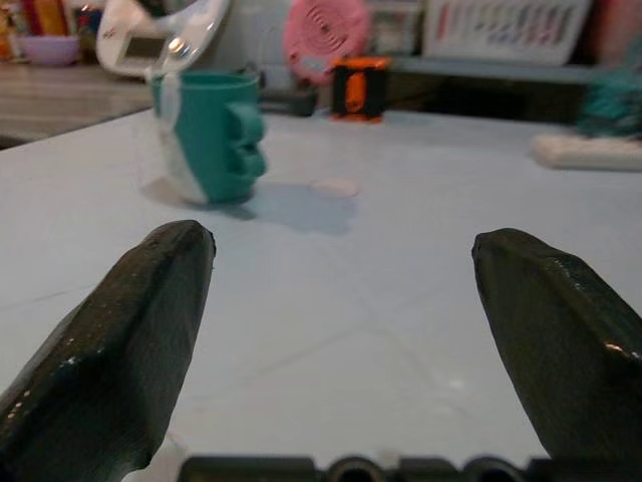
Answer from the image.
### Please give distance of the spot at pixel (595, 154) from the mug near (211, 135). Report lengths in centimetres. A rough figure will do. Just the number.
41

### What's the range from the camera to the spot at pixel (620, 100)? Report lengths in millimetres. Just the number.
525

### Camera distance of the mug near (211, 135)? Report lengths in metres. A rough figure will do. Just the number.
0.29

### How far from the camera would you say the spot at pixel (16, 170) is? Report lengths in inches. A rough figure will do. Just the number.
16

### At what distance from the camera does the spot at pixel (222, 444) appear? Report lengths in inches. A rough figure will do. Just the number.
6

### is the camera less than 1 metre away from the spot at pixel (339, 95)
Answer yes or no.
Yes

